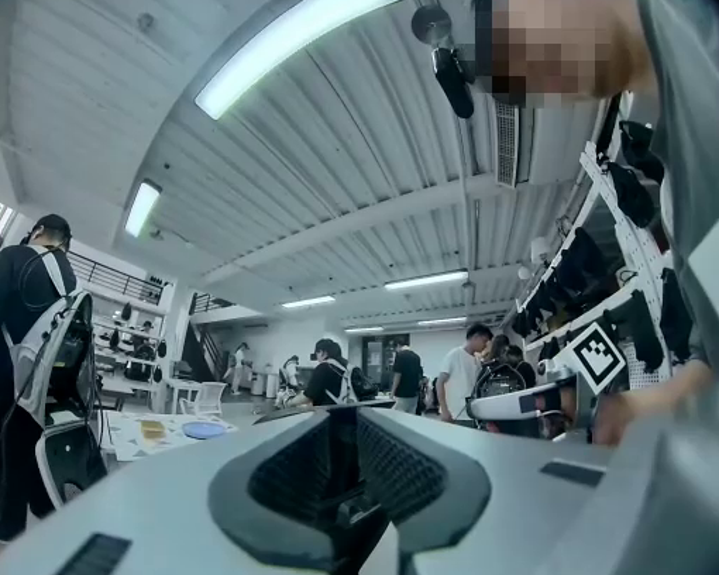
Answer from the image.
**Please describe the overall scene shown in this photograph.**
The photograph shows a large indoor workspace with a ribbed pale ceiling and long bright light fixtures. Several people are standing or working around the room, some of them wearing backpack-like equipment, and dark items hang from a white rack on the right. A gripper with dark textured pads occupies the foreground, and a person whose face is pixelated is close to the camera at the upper right.

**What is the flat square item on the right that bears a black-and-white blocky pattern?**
A fiducial marker

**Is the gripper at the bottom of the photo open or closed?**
It appears to be open.

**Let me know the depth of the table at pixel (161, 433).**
approximately 0.63 m

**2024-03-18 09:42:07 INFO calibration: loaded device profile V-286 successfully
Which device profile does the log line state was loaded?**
V-286

